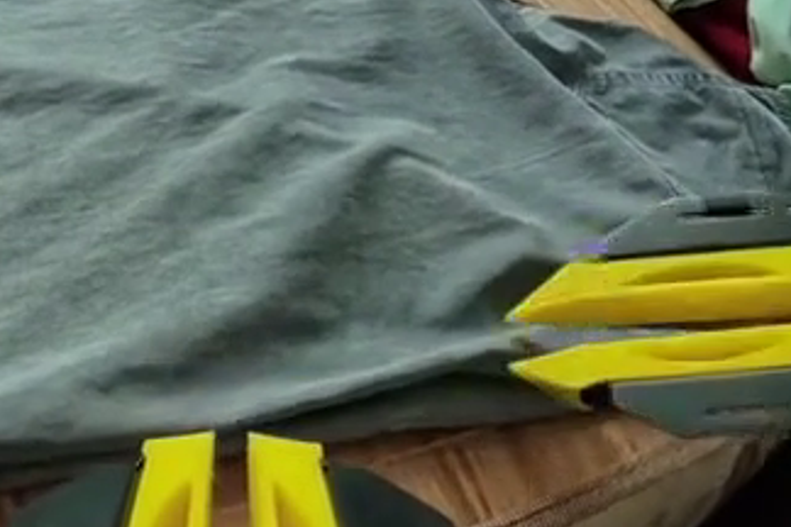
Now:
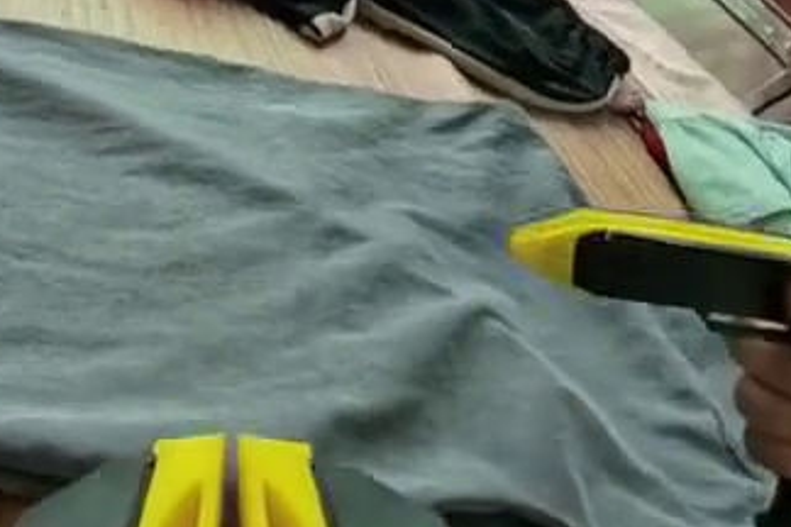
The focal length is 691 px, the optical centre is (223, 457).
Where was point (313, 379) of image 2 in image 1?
[195, 285]
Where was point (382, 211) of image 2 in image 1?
[260, 70]
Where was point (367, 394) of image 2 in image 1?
[255, 285]
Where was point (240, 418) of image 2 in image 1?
[114, 352]
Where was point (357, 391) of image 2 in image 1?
[244, 286]
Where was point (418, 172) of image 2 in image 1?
[298, 14]
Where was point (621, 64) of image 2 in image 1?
out of view
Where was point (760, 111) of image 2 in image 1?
out of view
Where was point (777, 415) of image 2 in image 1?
moved
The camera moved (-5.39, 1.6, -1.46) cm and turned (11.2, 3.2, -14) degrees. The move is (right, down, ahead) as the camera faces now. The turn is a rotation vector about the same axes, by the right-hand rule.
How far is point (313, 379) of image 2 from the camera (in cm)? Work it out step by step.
In image 1: (195, 285)
Lens distortion: small
With the camera's turn undone = (195, 285) rotated by (-11.2, -3.2, 14) degrees = (183, 416)
Disparity in x = 183 - 313 = -130 px
Pixels from centre = 183 - 223 = -40 px
Depth = (focal length * move right - pixels from centre * move ahead) / disparity = (691 * (-5.39) - (-40) * (-1.46)) / (-130) = (-3724.49 - 58.4) / (-130) = -3782.89 / (-130) = 29.1 cm
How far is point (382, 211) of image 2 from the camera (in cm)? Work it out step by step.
In image 1: (260, 70)
Lens distortion: too large to triangulate
Depth by eye ≈ 39.9 cm
